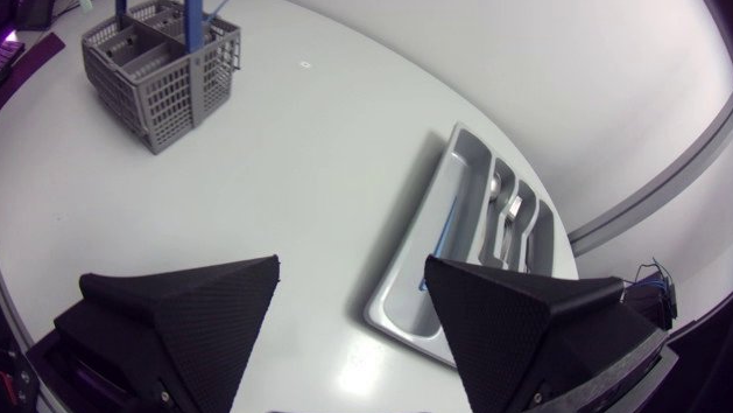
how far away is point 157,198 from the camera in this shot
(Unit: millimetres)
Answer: Roughly 226mm from the viewpoint.
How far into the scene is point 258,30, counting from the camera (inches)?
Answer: Somewhere near 17.1in.
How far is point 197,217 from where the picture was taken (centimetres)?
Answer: Looks like 24.0cm.
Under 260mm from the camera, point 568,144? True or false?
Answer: false
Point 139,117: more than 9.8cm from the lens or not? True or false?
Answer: true
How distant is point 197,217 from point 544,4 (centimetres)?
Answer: About 76.8cm, straight-line.
